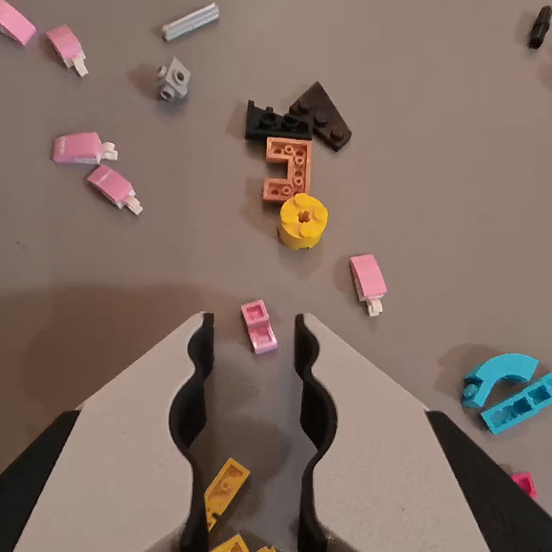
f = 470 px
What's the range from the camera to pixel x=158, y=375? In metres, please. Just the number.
0.102
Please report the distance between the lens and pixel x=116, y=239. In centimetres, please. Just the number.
16.7
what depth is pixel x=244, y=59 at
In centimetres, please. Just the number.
19.8
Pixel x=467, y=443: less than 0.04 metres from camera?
no
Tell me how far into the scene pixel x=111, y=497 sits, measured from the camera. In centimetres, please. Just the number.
7.0
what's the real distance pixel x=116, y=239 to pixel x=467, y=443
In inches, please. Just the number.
5.1
